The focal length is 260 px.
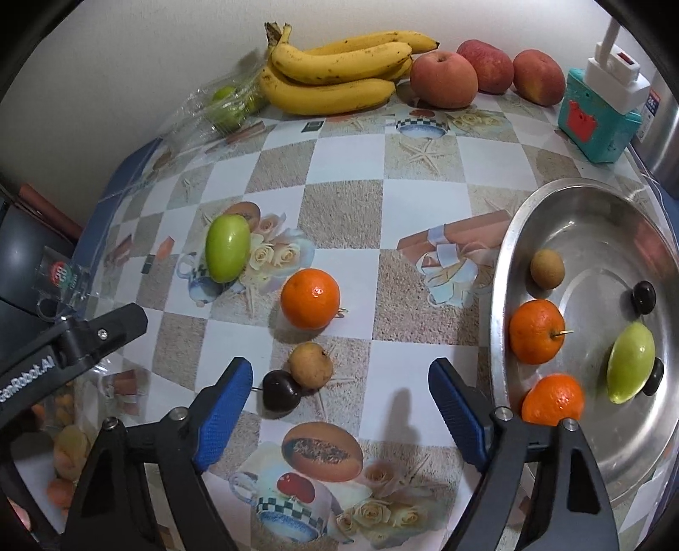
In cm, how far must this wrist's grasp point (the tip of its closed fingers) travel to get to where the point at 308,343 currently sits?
2.6

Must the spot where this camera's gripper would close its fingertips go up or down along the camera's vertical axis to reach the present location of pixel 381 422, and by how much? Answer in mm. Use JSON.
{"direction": "down", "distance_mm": 41}

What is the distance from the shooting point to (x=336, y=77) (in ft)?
0.667

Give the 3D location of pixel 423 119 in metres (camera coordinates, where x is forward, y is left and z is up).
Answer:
(0.207, -0.085, 0.171)

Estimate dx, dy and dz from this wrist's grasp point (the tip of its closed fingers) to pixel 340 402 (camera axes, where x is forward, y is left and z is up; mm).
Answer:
(20, -1, -31)

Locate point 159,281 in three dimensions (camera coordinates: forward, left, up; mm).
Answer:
(230, 190, 11)

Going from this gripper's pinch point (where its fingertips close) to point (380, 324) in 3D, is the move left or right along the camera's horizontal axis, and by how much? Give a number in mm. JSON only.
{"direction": "right", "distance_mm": 25}

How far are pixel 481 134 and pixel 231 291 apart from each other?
26.8 cm

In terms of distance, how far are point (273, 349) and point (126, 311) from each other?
0.330 feet

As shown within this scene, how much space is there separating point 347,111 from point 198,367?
289 millimetres

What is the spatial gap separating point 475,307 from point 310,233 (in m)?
0.128

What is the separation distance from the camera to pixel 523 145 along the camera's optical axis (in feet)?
0.560

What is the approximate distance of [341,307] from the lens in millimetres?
169

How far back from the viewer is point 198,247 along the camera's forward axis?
227 mm

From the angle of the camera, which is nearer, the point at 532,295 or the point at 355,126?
the point at 532,295

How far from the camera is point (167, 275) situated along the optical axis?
0.749ft

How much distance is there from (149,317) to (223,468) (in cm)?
16.9

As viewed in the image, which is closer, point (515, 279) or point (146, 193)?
point (515, 279)

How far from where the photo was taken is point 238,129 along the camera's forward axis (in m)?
0.291

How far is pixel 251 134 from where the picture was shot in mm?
270

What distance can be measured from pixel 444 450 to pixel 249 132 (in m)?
0.377

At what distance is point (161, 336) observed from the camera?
0.672 ft

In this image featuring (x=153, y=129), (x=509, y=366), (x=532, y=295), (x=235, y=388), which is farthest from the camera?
(x=153, y=129)

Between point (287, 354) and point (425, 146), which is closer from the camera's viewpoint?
point (287, 354)

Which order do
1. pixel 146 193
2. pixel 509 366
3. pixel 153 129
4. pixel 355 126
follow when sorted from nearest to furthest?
pixel 509 366 → pixel 355 126 → pixel 146 193 → pixel 153 129

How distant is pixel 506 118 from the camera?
187mm

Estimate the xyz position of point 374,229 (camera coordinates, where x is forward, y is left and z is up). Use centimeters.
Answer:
(18.0, -2.6, 4.4)
